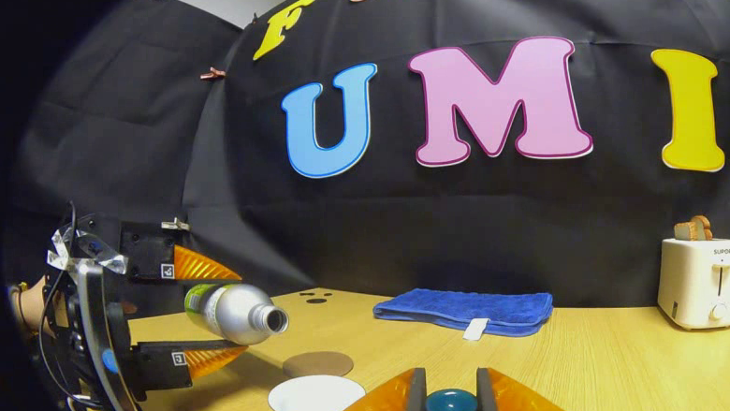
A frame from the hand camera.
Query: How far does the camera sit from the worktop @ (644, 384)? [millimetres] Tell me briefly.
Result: 153 millimeters or so.
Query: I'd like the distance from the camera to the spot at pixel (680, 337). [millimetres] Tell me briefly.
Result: 203 millimeters, roughly.
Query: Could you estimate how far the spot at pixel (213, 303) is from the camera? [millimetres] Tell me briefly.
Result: I'd say 242 millimeters.
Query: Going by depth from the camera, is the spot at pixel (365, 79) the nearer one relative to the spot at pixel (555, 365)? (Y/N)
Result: N
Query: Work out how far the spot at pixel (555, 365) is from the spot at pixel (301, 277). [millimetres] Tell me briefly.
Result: My estimate is 858 millimeters.
